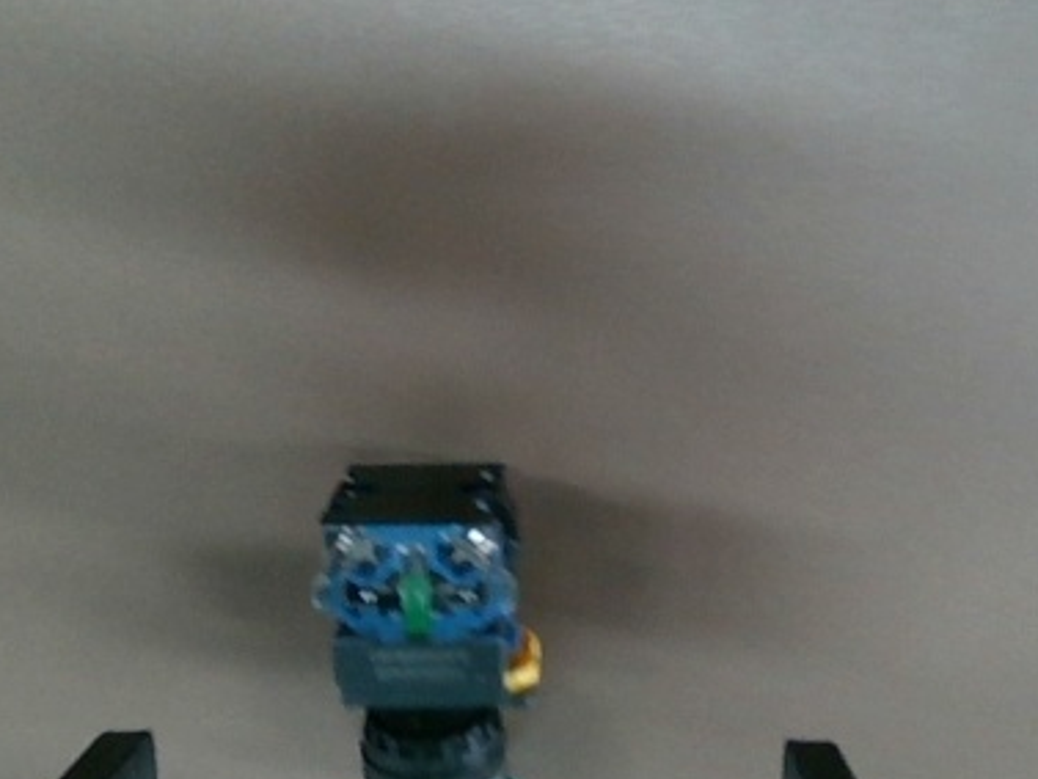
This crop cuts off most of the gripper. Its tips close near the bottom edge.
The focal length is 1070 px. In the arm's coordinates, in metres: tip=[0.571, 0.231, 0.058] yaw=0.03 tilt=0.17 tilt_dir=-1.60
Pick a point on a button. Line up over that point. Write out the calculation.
Button: at (419, 637)
Going straight down, the gripper lands at: (490, 645)
Error right in the picture: about -0.013 m
Error up in the picture: about 0.001 m
Picture right, in the arm's axes = (cos(yaw), sin(yaw)) = (cos(0.03), sin(0.03)) = (1.000, 0.030)
Picture up, in the arm's axes = (-sin(yaw), cos(yaw)) = (-0.030, 1.000)
Move = error right * picture right + error up * picture up = -0.013 * (1.000, 0.030) + 0.001 * (-0.030, 1.000) = (-0.013, 0.001) m
Target = tip + move = (0.571, 0.231) + (-0.013, 0.001) = (0.558, 0.232) m
Distance to move = sqrt((-0.013)^2 + 0.001^2) = 0.013 m
Lined up before the move (within 0.02 m)? 0.013 < 0.02, so yes
